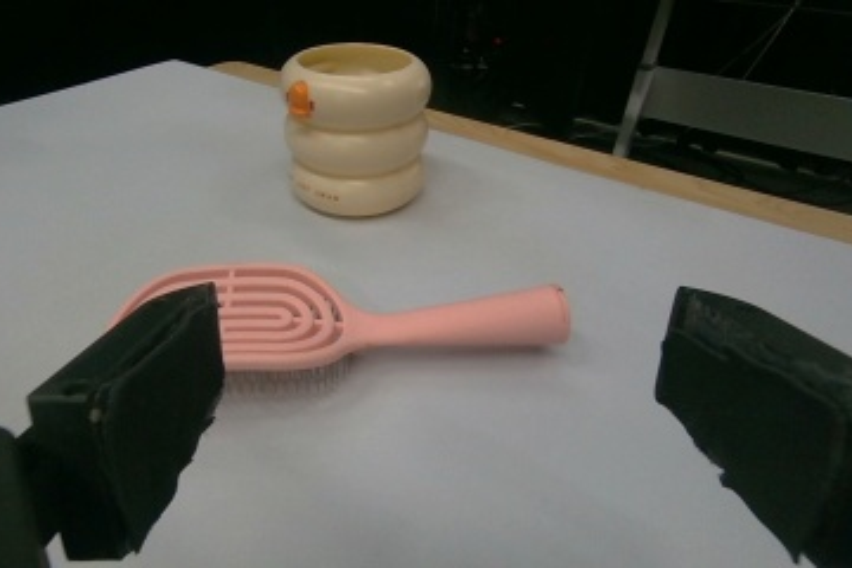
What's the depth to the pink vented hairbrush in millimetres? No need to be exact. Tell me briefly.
That's 241 millimetres.
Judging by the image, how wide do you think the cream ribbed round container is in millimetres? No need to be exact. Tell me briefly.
I'd put it at 96 millimetres.
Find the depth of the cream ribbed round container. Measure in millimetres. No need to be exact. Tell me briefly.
Maybe 312 millimetres.
